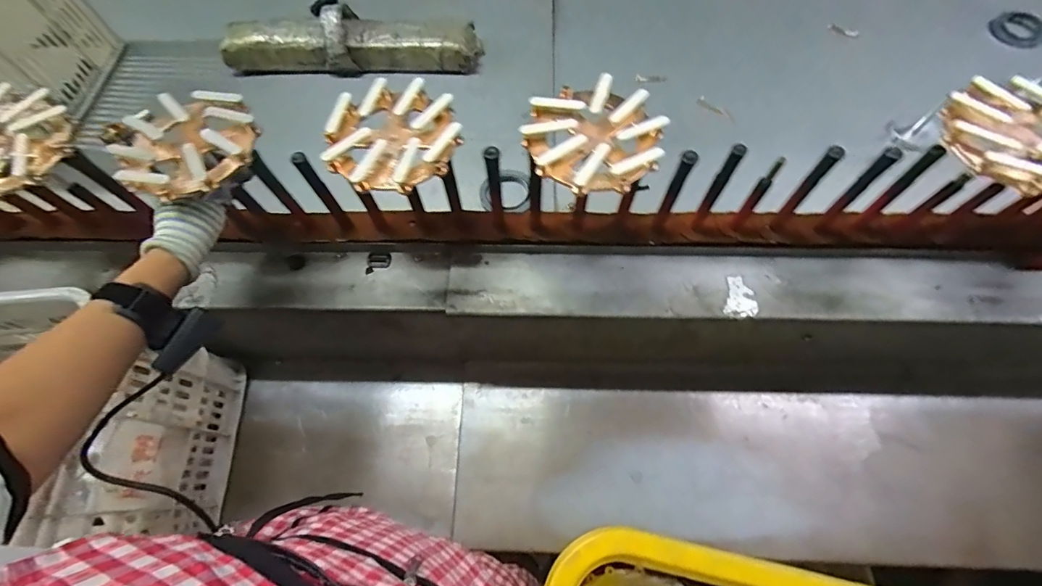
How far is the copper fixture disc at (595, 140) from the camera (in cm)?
44.4
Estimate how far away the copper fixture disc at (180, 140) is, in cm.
47.6
